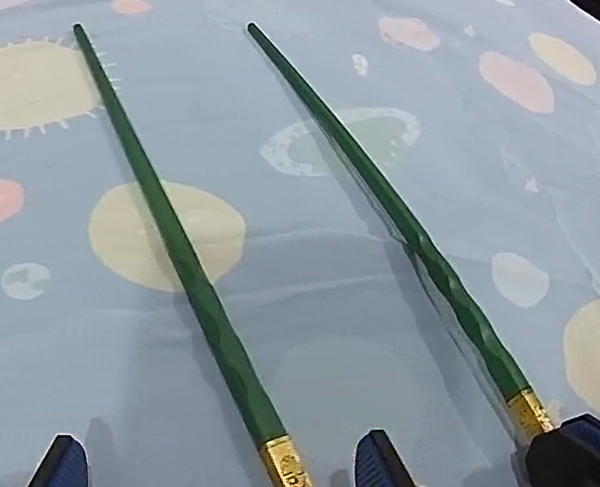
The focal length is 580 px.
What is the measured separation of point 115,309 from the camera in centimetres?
15.2

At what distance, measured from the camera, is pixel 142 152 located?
19.1cm

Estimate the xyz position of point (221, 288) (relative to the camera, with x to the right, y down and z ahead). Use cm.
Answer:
(-2.2, 1.3, 16.5)

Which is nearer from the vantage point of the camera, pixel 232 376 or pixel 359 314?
pixel 232 376

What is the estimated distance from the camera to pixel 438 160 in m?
0.23

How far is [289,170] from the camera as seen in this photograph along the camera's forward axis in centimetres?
20.3

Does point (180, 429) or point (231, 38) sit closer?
point (180, 429)

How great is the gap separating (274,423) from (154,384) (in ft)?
0.11

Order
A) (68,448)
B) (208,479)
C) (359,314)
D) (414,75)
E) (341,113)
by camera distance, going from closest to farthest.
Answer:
(68,448), (208,479), (359,314), (341,113), (414,75)

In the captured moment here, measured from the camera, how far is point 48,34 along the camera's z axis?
0.23m

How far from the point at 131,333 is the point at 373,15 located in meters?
0.23

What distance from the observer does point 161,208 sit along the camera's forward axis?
0.18 m

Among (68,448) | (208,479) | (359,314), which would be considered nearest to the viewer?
(68,448)

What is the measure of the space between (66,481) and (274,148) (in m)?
0.14

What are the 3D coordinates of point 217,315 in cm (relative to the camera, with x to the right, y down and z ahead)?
(-2.3, 2.0, 15.6)

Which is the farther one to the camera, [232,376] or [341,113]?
[341,113]

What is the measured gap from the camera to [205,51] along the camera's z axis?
0.24 metres

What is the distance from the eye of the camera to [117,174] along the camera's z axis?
0.18 metres

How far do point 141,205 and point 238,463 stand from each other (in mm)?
87

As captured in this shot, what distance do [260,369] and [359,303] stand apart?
39 mm

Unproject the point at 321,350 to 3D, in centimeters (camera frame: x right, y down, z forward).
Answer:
(0.6, 3.0, 16.0)

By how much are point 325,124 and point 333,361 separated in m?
0.10

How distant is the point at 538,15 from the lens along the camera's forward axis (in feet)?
1.24
